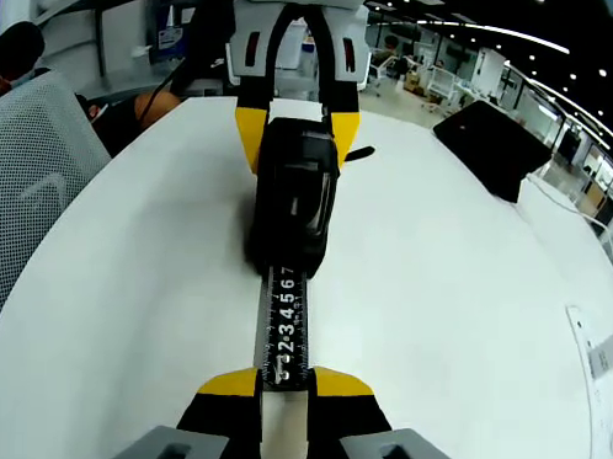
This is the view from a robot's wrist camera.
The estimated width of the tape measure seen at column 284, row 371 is 22 mm.
